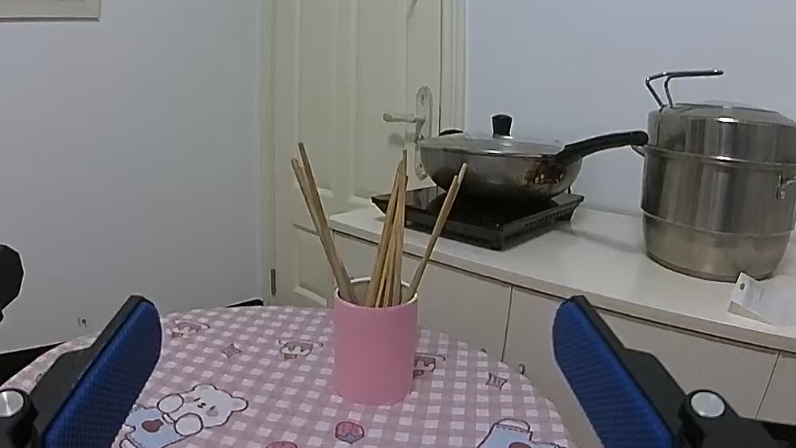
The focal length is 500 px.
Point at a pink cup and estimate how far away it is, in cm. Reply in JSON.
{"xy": [373, 338], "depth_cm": 42.8}
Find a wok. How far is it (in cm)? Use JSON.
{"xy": [511, 168], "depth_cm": 77.7}
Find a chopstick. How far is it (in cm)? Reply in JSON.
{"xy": [440, 223], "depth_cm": 47.6}
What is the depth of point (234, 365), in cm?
50.2
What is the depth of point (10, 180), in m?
1.376
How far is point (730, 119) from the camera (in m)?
0.531
